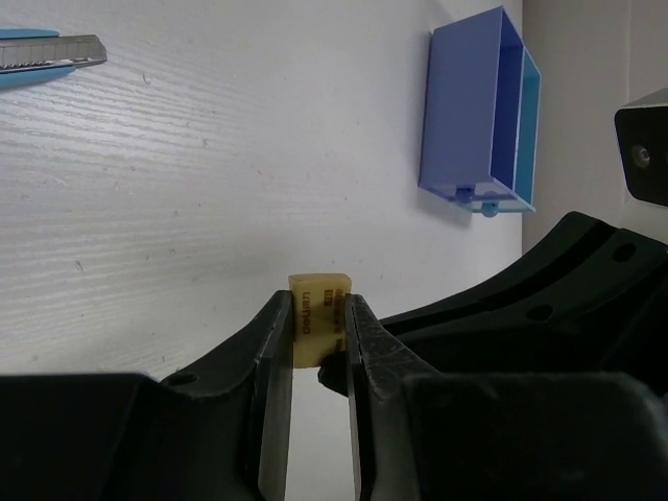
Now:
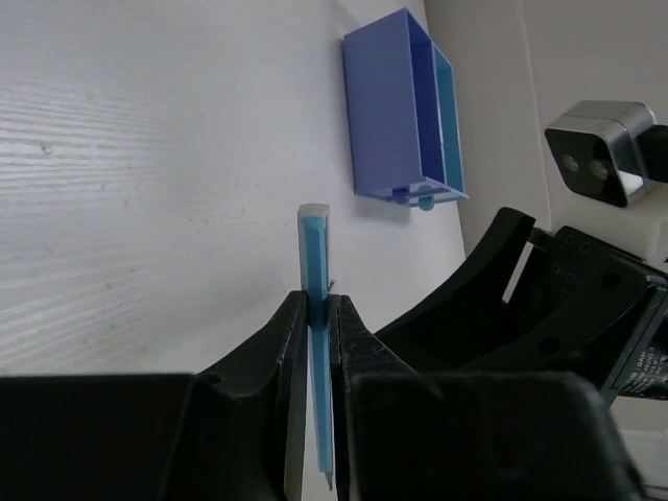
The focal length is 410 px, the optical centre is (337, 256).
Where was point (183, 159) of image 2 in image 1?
[262, 118]
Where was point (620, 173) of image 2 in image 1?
out of view
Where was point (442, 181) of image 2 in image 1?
[509, 186]
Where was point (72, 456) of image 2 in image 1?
on the gripper
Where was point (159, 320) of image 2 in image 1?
[215, 260]
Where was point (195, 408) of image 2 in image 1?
on the gripper
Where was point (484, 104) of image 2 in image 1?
[570, 123]
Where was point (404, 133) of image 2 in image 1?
[478, 131]
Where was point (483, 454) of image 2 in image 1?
on the gripper
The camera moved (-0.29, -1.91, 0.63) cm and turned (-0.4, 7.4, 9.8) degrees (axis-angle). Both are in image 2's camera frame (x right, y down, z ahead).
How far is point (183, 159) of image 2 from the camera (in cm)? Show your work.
Same point in image 1: (262, 118)
Lens distortion: small
Without the rotation = (262, 118) rotated by (0.4, -7.4, -9.8) degrees = (182, 130)
Shift in y = 130 - 159 = -29 px
Pixels from centre = 130 - 256 = -126 px
Depth = (focal length · move down - pixels from centre · move ahead) / shift = (410 · (-1.91) - (-126) · 0.63) / (-29) = (-783.1 - (-79.38)) / (-29) = -703.72 / (-29) = 24.3 cm
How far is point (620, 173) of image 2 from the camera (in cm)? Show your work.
Same point in image 1: out of view, so can't triangulate
Depth ≈ 16.3 cm
